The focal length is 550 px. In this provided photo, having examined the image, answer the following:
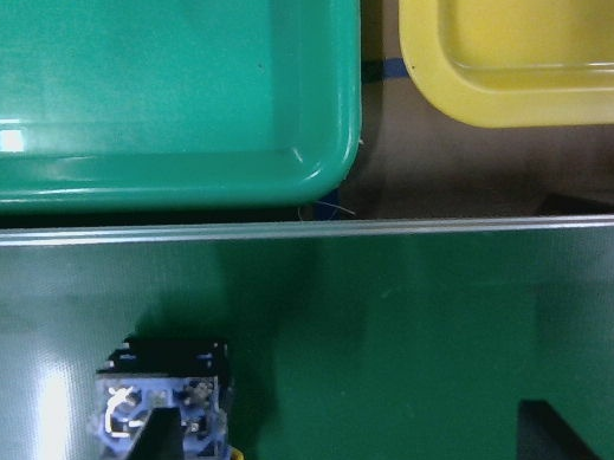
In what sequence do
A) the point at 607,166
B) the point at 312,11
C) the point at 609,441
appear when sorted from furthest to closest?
the point at 607,166 > the point at 312,11 > the point at 609,441

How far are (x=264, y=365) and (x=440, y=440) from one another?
64 mm

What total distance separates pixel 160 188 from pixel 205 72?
5.3 centimetres

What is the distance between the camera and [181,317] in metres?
0.172

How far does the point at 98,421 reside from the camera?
0.161m

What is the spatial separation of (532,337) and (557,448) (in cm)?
6.1

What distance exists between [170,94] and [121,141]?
28 millimetres

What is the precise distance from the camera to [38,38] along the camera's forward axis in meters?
0.217

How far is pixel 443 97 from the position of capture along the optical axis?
0.200m

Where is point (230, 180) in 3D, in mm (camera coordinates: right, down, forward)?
(-30, -19, 211)

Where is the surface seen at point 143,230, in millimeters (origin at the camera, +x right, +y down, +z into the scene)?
(-51, 0, 171)

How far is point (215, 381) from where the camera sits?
157 millimetres

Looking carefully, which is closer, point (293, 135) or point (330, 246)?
point (330, 246)

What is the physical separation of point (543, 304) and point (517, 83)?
9.0 centimetres

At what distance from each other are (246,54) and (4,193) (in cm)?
10.7

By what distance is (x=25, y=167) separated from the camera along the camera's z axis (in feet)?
0.720

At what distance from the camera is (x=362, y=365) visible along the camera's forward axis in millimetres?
177

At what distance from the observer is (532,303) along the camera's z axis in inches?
6.94

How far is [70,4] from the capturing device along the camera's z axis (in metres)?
0.216

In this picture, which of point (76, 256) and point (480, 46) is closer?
point (76, 256)

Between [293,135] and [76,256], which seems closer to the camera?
[76,256]

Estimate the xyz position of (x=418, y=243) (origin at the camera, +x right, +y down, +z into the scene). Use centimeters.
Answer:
(3.4, 0.4, 17.1)

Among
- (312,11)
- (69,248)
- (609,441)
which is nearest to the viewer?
(69,248)
